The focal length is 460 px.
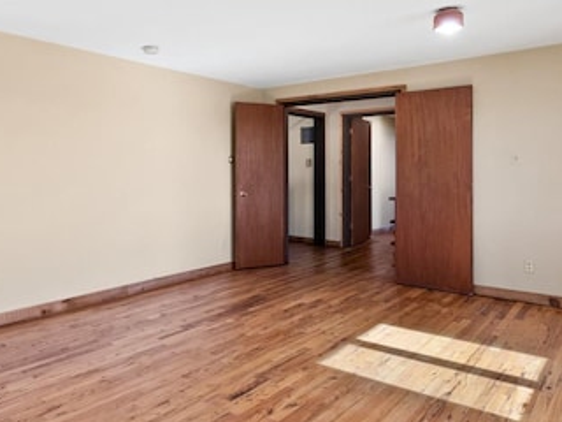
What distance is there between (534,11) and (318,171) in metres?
4.67

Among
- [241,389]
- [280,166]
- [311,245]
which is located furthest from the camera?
[311,245]

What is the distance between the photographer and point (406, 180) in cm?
569

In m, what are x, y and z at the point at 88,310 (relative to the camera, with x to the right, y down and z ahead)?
(-1.82, 0.94, 4.16)

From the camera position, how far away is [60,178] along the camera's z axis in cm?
396

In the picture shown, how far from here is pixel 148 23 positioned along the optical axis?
11.2ft

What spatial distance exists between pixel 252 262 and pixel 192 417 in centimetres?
382

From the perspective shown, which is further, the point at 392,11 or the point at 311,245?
the point at 311,245

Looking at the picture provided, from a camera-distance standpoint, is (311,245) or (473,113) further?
(311,245)

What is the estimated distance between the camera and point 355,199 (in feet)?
27.5

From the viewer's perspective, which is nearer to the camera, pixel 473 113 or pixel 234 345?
pixel 234 345

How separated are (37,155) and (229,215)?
2.89 meters

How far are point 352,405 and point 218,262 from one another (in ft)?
11.3

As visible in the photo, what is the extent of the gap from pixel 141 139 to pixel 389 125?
6464 millimetres

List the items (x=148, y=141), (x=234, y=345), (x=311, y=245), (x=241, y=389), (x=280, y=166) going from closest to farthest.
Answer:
1. (x=241, y=389)
2. (x=234, y=345)
3. (x=148, y=141)
4. (x=280, y=166)
5. (x=311, y=245)

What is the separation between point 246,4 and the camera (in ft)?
10.4

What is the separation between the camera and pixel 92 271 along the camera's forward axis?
14.2ft

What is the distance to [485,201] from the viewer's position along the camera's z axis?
5431 mm

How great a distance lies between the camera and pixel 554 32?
14.9 ft

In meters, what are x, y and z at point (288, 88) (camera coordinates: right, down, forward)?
(0.06, -1.69, 6.42)

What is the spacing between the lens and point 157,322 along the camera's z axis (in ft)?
12.9

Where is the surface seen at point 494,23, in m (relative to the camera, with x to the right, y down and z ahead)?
(1.66, -1.54, 4.12)

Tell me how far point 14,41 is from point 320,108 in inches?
217
